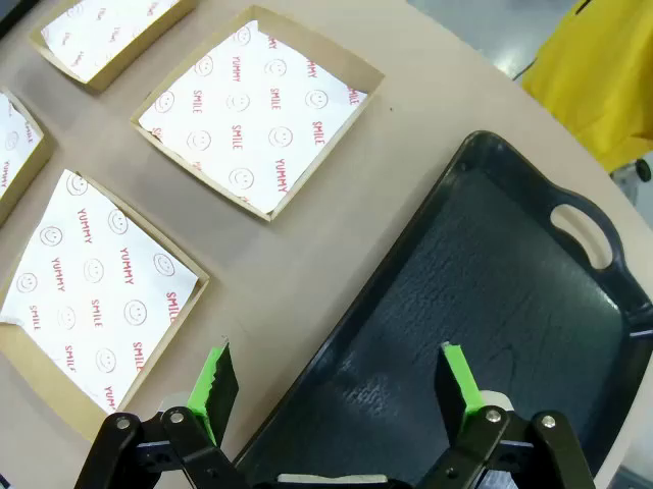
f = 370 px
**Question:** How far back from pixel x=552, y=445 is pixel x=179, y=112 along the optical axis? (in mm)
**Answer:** Something like 182mm.

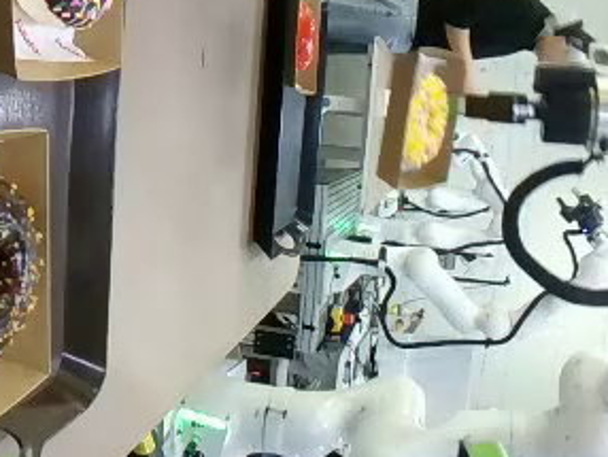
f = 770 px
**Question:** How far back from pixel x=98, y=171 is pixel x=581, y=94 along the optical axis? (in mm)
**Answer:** Something like 279mm.

